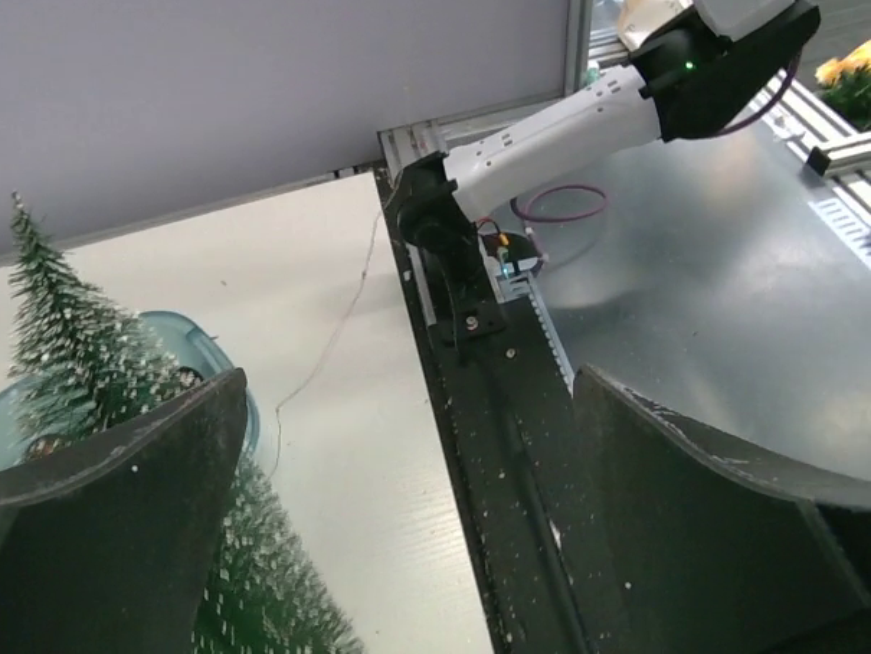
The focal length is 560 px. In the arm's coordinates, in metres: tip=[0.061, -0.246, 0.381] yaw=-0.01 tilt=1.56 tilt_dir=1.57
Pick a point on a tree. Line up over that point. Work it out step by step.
Tree: pixel (91, 366)
Going straight down, the gripper lands at: (490, 630)
Offset right in the picture: about -0.120 m
Offset up in the picture: about 0.031 m
Picture right, in the arm's axes = (cos(yaw), sin(yaw)) = (cos(-0.01), sin(-0.01)) = (1.000, -0.010)
Picture up, in the arm's axes = (-sin(yaw), cos(yaw)) = (0.010, 1.000)
Move = offset right * picture right + offset up * picture up = -0.120 * (1.000, -0.010) + 0.031 * (0.010, 1.000) = (-0.120, 0.032) m
Goal = tip + move = (0.061, -0.246) + (-0.120, 0.032) = (-0.059, -0.214) m
Length of the move = sqrt((-0.120)^2 + 0.032^2) = 0.124 m
Lined up before moving (within 0.02 m)? 0.124 >= 0.02, so no
